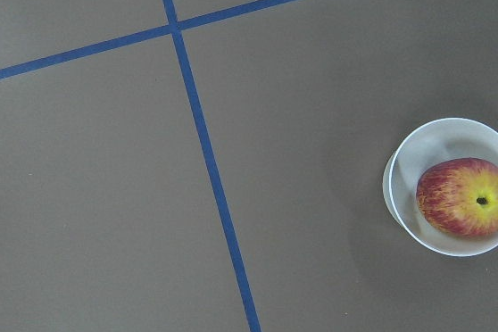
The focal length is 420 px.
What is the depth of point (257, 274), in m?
0.40
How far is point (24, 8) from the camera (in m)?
0.43
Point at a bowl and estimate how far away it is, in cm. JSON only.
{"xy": [447, 138], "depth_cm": 39.6}
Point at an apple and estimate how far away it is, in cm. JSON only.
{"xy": [457, 190], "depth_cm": 33.8}
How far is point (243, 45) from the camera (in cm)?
42.1
